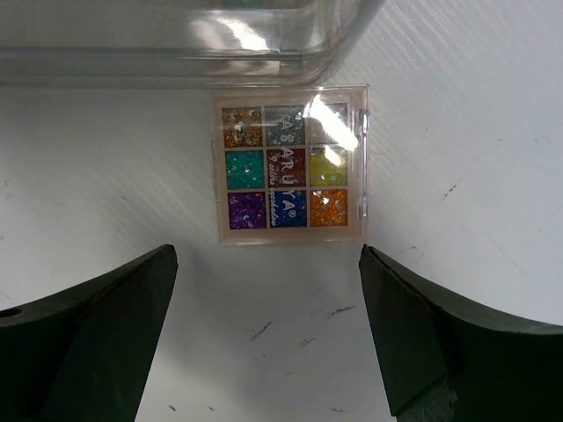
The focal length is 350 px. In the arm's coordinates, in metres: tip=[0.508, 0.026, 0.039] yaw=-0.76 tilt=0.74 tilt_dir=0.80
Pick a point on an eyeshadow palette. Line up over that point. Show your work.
Eyeshadow palette: at (290, 145)
Going straight down, the gripper lands at: (268, 245)
Error right in the picture ~ 0.010 m
Error up in the picture ~ 0.047 m
Picture right, in the arm's axes = (cos(yaw), sin(yaw)) = (cos(-0.76), sin(-0.76)) = (0.725, -0.689)
Picture up, in the arm's axes = (-sin(yaw), cos(yaw)) = (0.689, 0.725)
Move = error right * picture right + error up * picture up = 0.010 * (0.725, -0.689) + 0.047 * (0.689, 0.725) = (0.040, 0.027) m
Goal = tip + move = (0.508, 0.026) + (0.040, 0.027) = (0.548, 0.053) m
Length of the move = sqrt(0.040**2 + 0.027**2) = 0.048 m
Lined up to begin with (within 0.02 m)? 0.048 >= 0.02, so no
